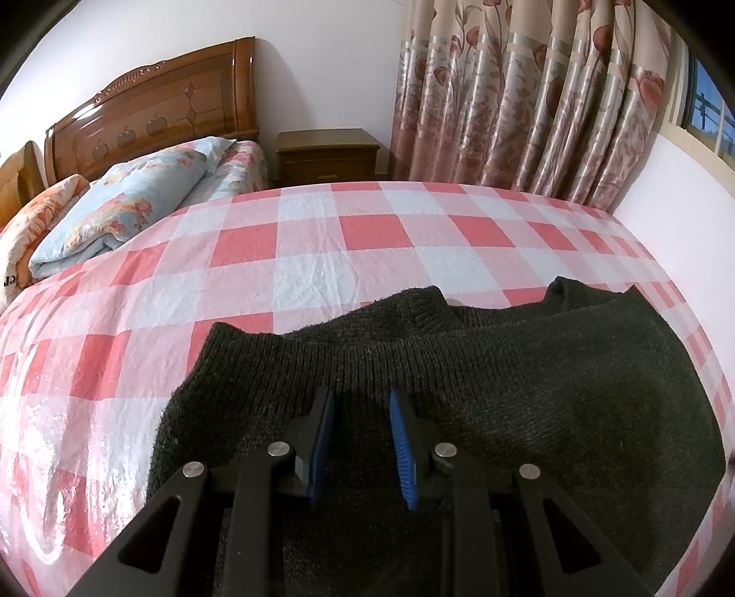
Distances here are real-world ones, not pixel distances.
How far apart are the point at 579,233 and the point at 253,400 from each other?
0.442m

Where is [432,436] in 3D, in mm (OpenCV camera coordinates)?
(23, 37, 84)

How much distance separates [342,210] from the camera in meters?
0.266

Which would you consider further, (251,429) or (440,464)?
(251,429)

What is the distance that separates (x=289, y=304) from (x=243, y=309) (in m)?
0.032

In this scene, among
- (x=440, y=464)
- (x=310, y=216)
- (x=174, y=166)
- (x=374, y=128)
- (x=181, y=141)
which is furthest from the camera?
(x=374, y=128)

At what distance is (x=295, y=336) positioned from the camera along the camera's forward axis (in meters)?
0.149

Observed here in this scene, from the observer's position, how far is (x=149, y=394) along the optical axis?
0.134 metres

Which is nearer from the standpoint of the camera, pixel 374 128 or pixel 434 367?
pixel 434 367

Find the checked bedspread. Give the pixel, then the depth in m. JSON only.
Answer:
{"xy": [321, 257], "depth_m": 0.216}

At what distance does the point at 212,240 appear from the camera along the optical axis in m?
0.228

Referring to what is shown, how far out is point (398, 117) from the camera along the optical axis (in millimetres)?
1176

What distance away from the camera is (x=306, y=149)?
1103mm

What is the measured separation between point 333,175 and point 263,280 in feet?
4.043

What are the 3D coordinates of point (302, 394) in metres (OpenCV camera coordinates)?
(-0.026, 0.032, 0.119)

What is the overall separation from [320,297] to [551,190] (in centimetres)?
58.1

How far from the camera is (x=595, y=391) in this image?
11.9 cm

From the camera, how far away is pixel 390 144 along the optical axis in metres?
1.454
